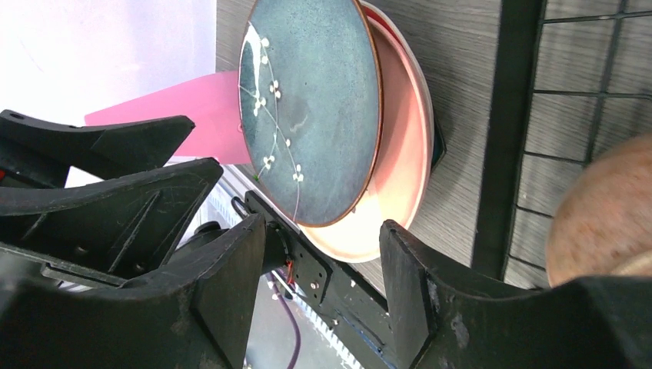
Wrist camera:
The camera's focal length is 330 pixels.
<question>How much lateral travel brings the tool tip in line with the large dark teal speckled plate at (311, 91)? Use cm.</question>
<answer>From here, 1.2 centimeters left.</answer>
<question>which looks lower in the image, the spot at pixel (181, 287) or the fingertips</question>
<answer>The spot at pixel (181, 287) is lower in the image.</answer>
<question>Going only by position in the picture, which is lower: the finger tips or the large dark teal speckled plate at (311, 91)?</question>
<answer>The finger tips are lower in the picture.</answer>
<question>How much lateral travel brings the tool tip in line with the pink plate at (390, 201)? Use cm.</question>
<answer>From here, 4.9 centimeters right.</answer>
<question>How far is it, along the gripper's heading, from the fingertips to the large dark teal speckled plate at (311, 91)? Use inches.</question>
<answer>6.4 inches.</answer>
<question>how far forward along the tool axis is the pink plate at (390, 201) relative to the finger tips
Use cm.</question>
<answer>I'd say 6.7 centimeters.</answer>
